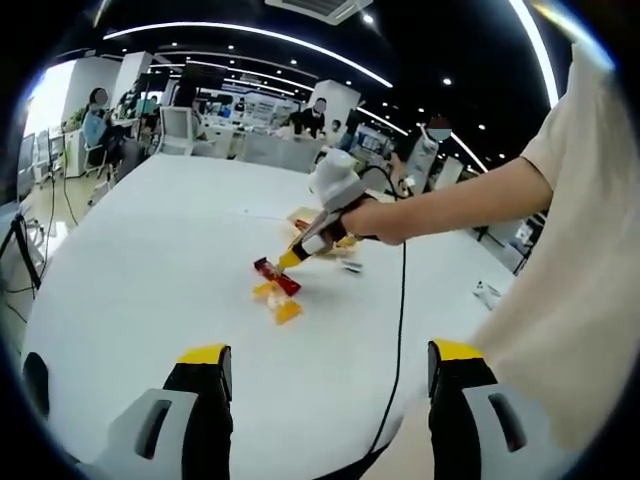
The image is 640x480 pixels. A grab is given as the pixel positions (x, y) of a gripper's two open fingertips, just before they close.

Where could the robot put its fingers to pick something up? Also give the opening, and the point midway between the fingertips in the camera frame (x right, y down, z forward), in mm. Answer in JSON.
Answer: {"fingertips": [[258, 310], [296, 294]], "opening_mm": 81, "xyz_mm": [-77, 90, 335]}

